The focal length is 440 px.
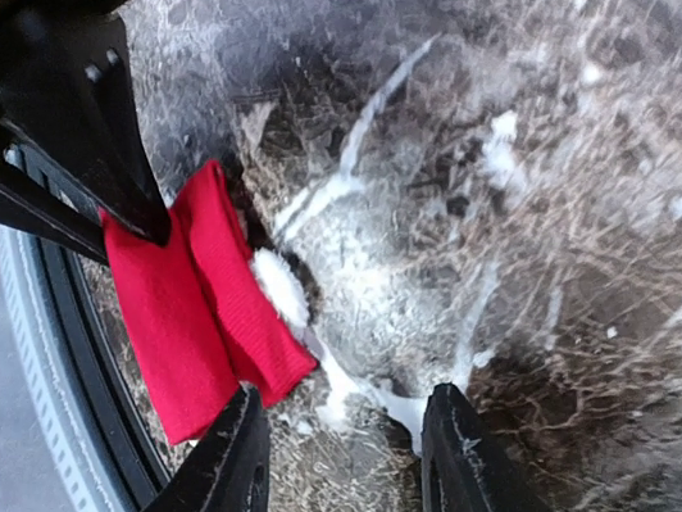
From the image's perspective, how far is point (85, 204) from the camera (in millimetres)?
135

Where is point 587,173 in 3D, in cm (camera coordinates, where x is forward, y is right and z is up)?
(8.5, 5.4, 1.8)

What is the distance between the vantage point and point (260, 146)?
134mm

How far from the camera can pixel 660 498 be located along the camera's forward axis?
7.1 centimetres

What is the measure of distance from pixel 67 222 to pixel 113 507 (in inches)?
6.22

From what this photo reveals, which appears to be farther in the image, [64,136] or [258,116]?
[258,116]

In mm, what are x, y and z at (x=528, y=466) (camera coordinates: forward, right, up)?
(89, 44, -49)

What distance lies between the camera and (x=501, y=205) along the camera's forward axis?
0.313 ft

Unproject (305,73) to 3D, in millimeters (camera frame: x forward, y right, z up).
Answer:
(126, -11, 56)

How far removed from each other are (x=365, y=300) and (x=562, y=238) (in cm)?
5.1

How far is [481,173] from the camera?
98mm

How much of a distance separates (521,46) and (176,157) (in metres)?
0.13

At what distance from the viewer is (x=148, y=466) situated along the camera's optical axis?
0.555 ft

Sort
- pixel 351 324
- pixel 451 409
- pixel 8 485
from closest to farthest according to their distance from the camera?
pixel 451 409, pixel 351 324, pixel 8 485

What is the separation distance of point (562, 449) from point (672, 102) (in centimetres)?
8.2

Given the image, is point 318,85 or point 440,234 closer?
point 440,234

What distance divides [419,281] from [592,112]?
58mm

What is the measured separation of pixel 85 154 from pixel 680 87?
0.14 meters

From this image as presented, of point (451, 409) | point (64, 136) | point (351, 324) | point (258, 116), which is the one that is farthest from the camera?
point (258, 116)

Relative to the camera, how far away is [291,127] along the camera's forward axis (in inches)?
5.06

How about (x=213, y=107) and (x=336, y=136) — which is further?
(x=213, y=107)

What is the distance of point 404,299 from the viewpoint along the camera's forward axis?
0.11 metres

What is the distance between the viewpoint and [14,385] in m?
0.26
